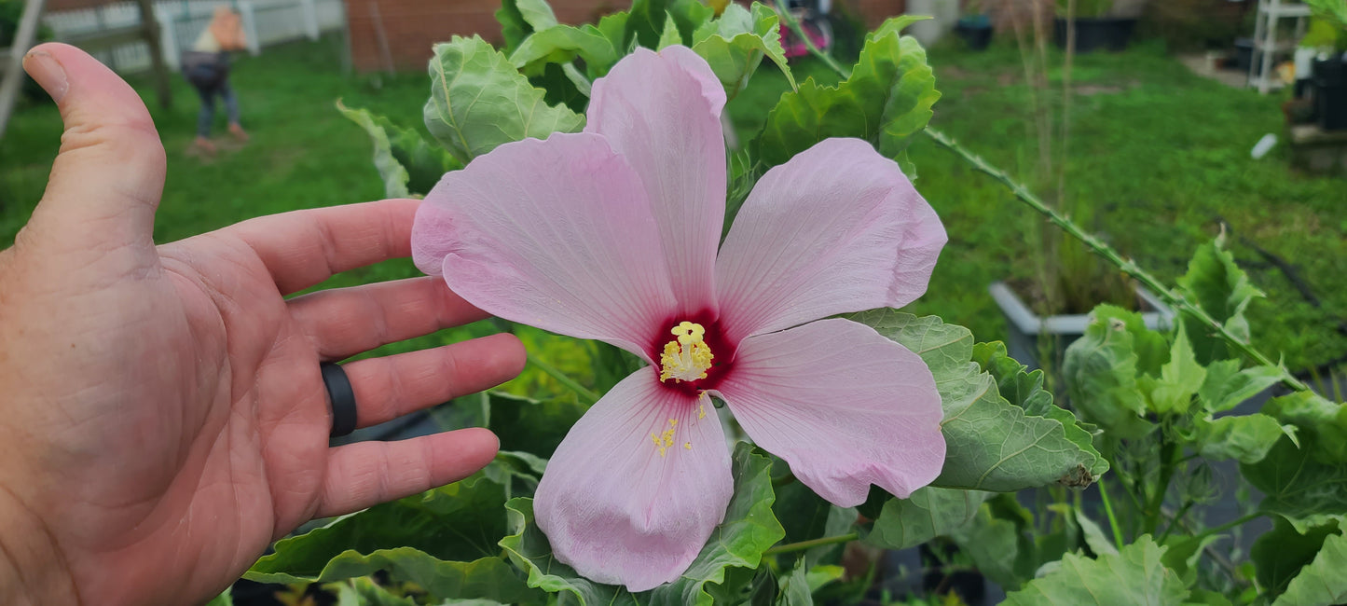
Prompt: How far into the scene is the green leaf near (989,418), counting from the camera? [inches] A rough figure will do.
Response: 17 in.

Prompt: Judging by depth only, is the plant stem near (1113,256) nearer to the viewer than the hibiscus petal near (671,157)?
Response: No.

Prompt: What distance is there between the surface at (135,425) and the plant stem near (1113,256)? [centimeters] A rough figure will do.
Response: 40 cm.

